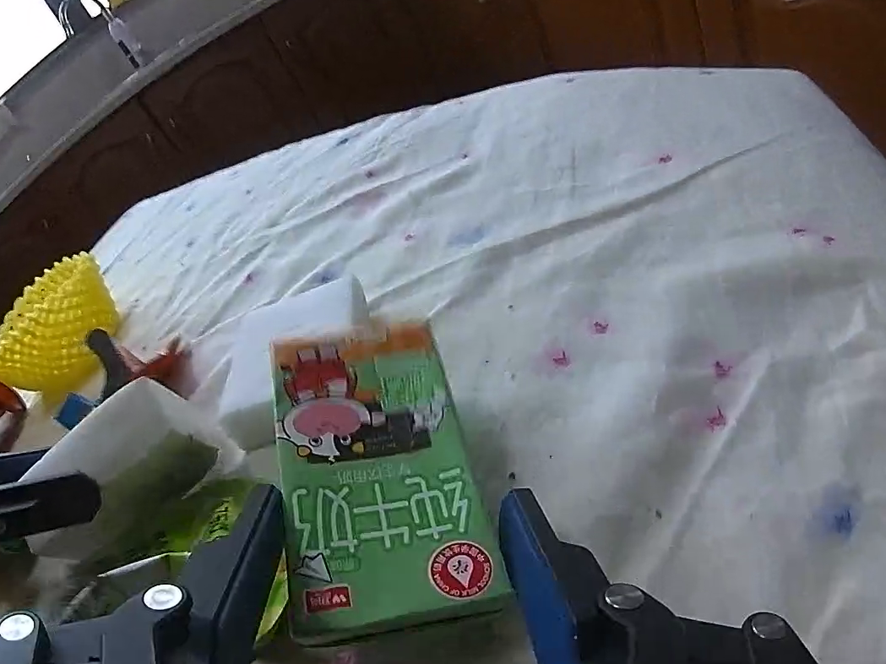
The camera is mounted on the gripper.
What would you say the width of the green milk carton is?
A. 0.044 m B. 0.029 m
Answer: A.
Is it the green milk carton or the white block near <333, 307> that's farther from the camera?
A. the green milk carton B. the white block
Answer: B.
